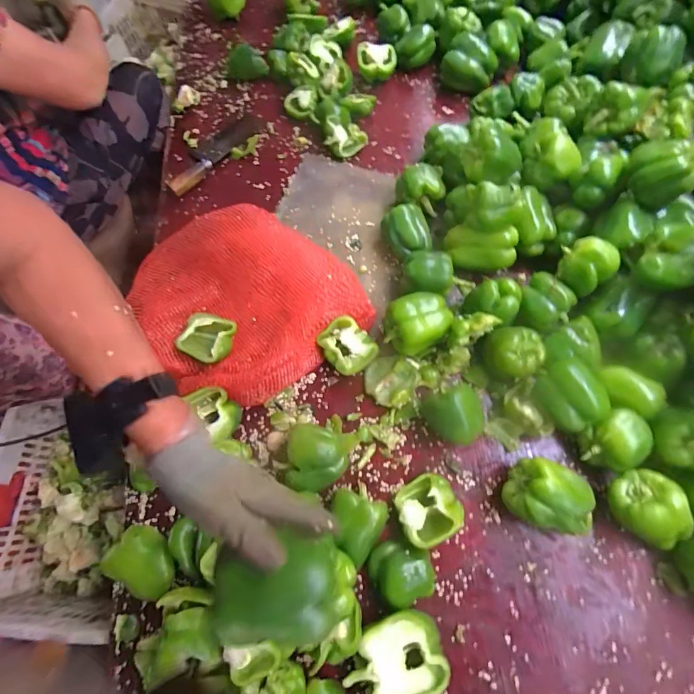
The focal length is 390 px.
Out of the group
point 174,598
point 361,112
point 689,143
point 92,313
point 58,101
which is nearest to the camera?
point 92,313

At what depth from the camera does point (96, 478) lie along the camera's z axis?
27.64 inches

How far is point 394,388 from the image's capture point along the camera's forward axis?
624 mm

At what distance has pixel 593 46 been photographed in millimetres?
786

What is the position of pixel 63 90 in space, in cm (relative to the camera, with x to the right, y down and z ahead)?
(-45.7, -41.3, 62.1)

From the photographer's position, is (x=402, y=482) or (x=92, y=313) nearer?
(x=92, y=313)

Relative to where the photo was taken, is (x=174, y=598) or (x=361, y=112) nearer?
(x=174, y=598)

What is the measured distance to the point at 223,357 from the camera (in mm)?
637

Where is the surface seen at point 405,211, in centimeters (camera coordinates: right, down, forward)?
(10.5, -24.4, 69.6)

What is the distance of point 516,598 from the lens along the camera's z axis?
1.780 feet

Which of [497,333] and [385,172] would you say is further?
[385,172]

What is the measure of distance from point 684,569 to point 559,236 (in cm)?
52.2

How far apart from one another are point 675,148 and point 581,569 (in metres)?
0.615

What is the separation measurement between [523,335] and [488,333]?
0.056m

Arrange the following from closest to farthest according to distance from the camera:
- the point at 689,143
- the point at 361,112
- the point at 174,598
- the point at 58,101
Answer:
the point at 174,598 → the point at 689,143 → the point at 58,101 → the point at 361,112

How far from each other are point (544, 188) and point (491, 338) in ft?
0.969

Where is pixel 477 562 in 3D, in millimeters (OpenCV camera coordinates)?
(188, 310, 556)

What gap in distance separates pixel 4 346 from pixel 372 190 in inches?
25.67

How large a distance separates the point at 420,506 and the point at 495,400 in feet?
0.710

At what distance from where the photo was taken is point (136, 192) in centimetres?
116.1

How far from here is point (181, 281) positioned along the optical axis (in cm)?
70.0

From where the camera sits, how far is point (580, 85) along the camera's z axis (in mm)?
721

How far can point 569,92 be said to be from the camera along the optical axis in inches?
28.23
